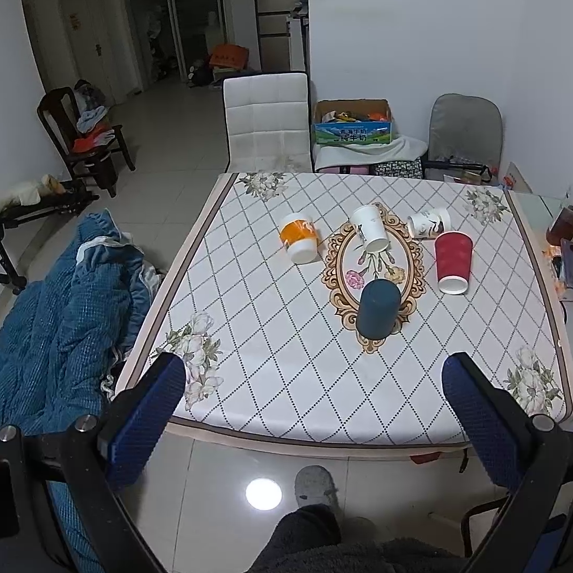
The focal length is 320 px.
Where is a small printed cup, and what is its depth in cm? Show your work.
Pixel: (366, 218)
Edges: (360, 206), (382, 250)
Span in the image = sqrt((382 - 360)^2 + (250 - 206)^2) = 49 px
Physical span ≈ 11.1 cm
Depth = focal length * physical span / span in the image = 320 * 11.1 / 49 = 72.5 cm
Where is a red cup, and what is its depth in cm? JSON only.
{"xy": [454, 246], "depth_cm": 62.9}
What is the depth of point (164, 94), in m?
3.845
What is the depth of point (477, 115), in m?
1.354
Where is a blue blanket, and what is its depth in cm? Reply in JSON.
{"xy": [63, 329], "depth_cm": 84.4}
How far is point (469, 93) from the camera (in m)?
1.323
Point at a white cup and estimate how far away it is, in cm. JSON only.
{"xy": [430, 223], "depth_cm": 70.0}
